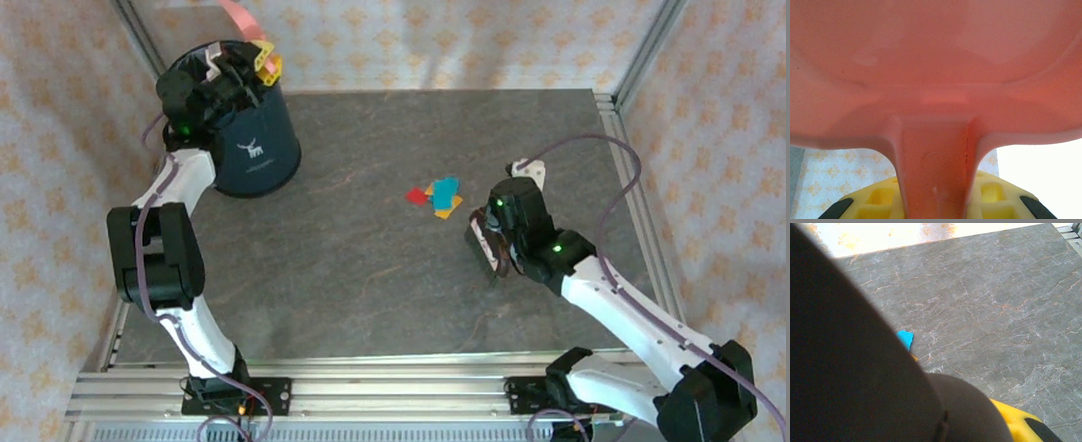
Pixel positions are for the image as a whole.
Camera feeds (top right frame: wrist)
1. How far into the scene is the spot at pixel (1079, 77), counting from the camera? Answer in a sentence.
The depth of the spot at pixel (1079, 77) is 6.6 cm.
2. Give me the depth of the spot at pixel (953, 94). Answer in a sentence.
The spot at pixel (953, 94) sits 7.1 cm from the camera.
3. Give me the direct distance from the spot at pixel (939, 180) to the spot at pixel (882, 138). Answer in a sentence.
The distance from the spot at pixel (939, 180) to the spot at pixel (882, 138) is 2.7 cm.
